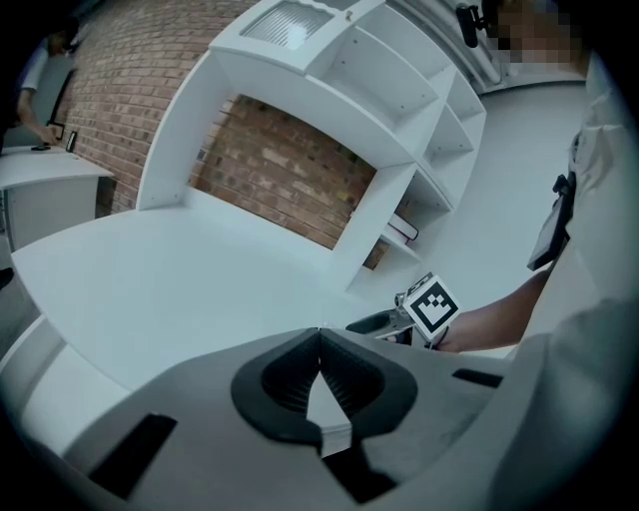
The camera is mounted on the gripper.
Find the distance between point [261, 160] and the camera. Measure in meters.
0.557
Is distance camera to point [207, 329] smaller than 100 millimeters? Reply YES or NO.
NO
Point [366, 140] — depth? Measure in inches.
16.9
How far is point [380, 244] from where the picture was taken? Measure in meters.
0.798
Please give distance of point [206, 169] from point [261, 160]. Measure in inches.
9.9
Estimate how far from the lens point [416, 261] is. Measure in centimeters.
57.2
